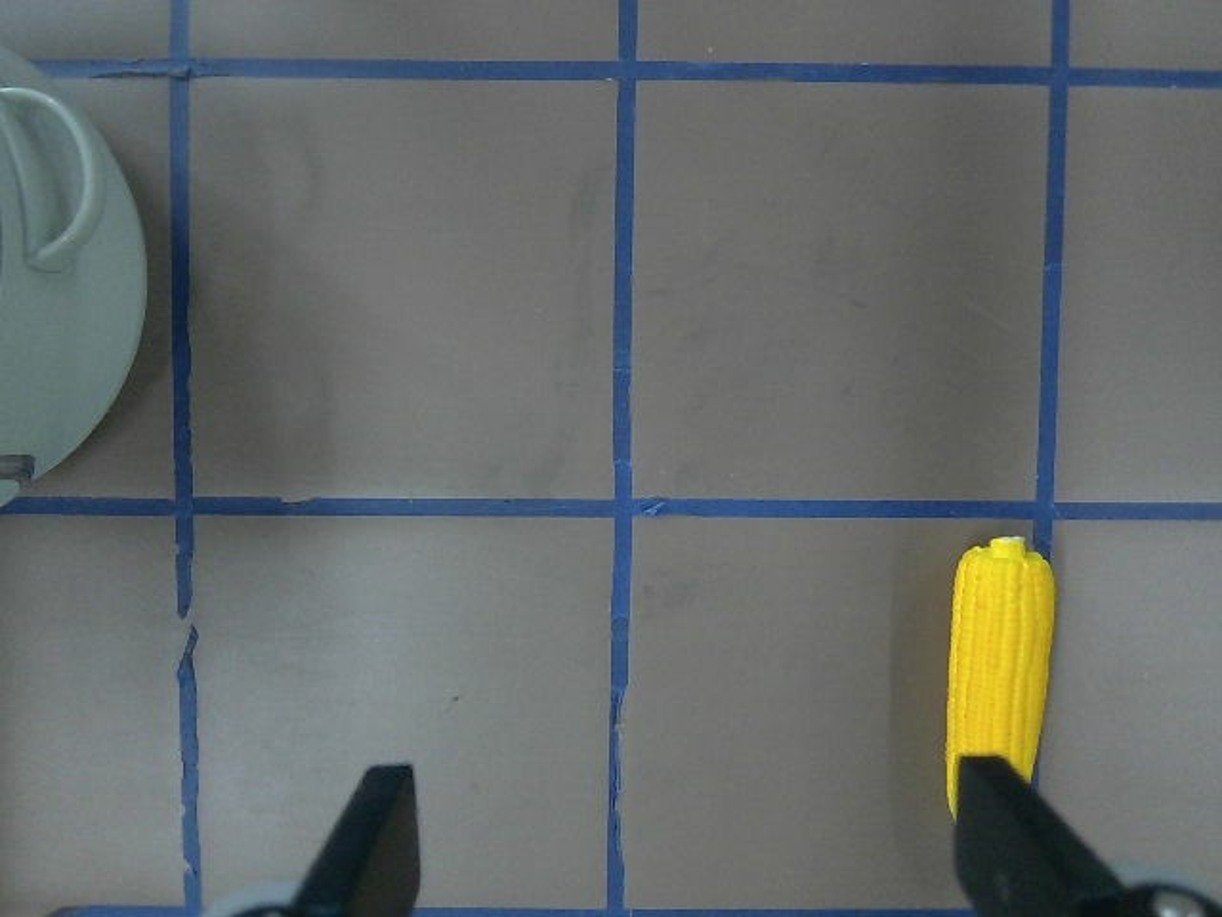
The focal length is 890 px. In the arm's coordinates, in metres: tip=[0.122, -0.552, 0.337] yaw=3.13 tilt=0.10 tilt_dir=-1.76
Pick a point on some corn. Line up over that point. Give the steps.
Corn: pixel (1003, 581)
Going straight down, the gripper lands at: (632, 561)
Offset right in the image ≈ 0.190 m
Offset up in the image ≈ -0.010 m
Image right, in the arm's axes = (cos(yaw), sin(yaw)) = (cos(3.13), sin(3.13)) = (-1.000, 0.012)
Image up, in the arm's axes = (-sin(yaw), cos(yaw)) = (-0.012, -1.000)
Move = offset right × image right + offset up × image up = 0.190 × (-1.000, 0.012) + (-0.010) × (-0.012, -1.000) = (-0.190, 0.012) m
New position = tip + move = (0.122, -0.552) + (-0.190, 0.012) = (-0.068, -0.540) m
Length of the move = √((-0.190)² + 0.012²) = 0.190 m
Lined up before the move (within 0.02 m)? 0.190 ≥ 0.02, so no
